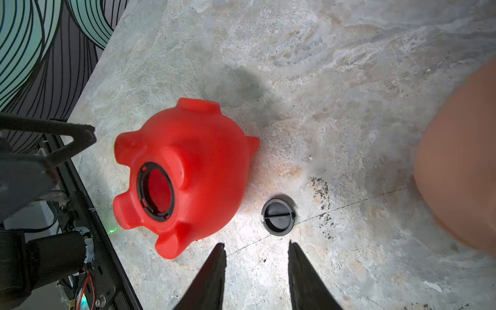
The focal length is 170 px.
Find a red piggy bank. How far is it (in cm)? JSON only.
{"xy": [186, 155], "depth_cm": 11.8}
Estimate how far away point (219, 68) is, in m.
0.241
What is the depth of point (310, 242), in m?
0.176
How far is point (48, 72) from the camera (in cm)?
37.1
